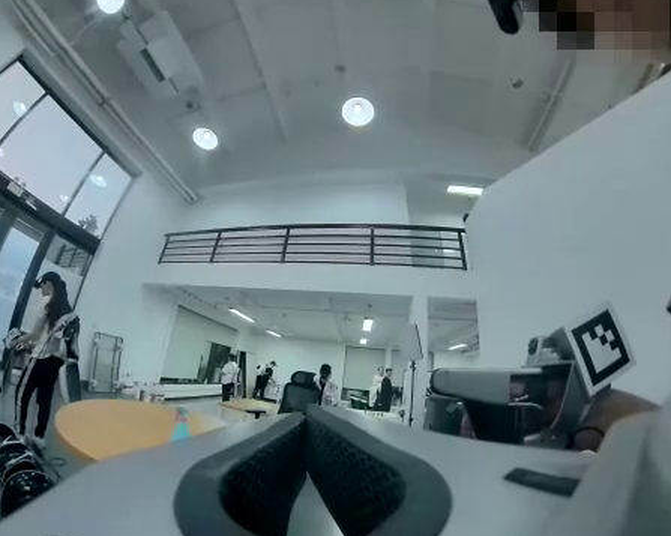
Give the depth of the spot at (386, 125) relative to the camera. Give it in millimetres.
It's 4586 millimetres away.

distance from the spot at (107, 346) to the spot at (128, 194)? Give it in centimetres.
About 300.8 centimetres apart.

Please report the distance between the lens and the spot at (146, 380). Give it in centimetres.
Depth: 354.5 centimetres.

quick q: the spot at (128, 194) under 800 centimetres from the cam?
Yes.

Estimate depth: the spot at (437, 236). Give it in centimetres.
The spot at (437, 236) sits about 392.0 centimetres away.

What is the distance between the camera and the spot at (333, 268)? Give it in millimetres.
The depth is 3465 millimetres.

